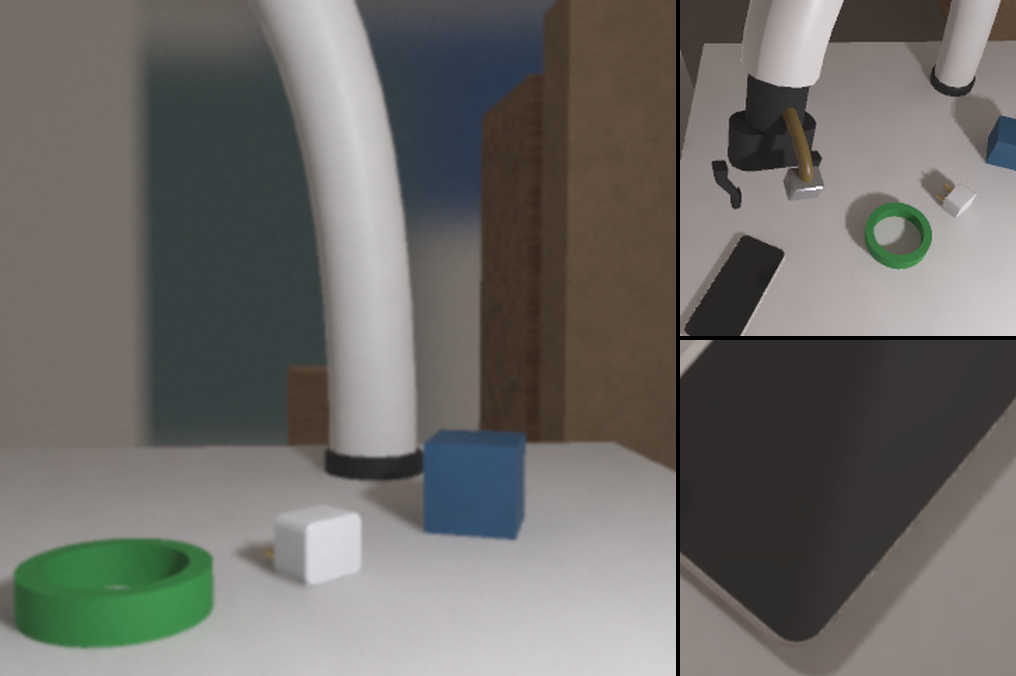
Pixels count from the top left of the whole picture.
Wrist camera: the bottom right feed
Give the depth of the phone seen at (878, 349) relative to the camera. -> Around 21.6 cm.
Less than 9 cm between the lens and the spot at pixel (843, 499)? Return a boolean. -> False
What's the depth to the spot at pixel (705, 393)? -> Around 19.9 cm.
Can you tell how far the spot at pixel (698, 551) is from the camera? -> Around 20.5 cm.
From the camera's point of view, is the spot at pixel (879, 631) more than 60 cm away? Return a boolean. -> False
